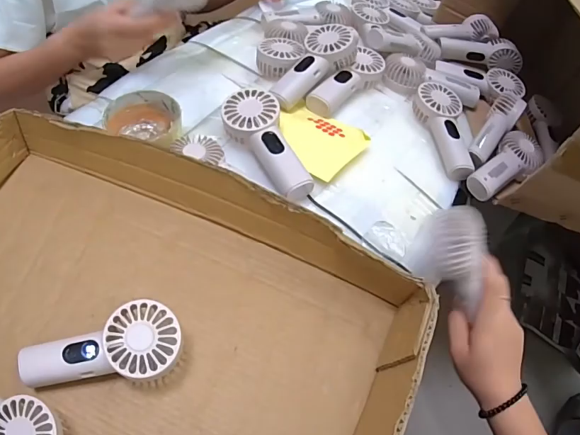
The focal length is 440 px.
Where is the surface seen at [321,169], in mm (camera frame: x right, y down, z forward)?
(33, -51, 459)

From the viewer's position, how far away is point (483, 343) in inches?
14.41

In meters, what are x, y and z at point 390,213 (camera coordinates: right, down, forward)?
(0.108, -0.007, 0.460)

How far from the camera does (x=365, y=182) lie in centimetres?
48.1

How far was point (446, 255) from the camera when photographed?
0.36 meters

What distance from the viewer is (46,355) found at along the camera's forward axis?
0.955ft

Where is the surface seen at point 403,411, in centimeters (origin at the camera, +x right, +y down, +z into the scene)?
(8.4, 13.4, 28.1)

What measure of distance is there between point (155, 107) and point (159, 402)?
315 mm

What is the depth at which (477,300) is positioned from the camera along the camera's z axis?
0.38m

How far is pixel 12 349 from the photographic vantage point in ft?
1.04

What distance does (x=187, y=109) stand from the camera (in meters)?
0.50

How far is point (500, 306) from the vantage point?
0.37 metres

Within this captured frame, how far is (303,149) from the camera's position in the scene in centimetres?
47.6
